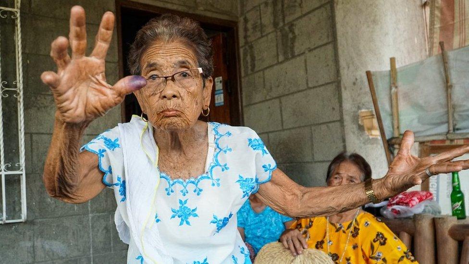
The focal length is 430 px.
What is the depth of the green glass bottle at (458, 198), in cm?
255.7
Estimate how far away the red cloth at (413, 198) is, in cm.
267.8
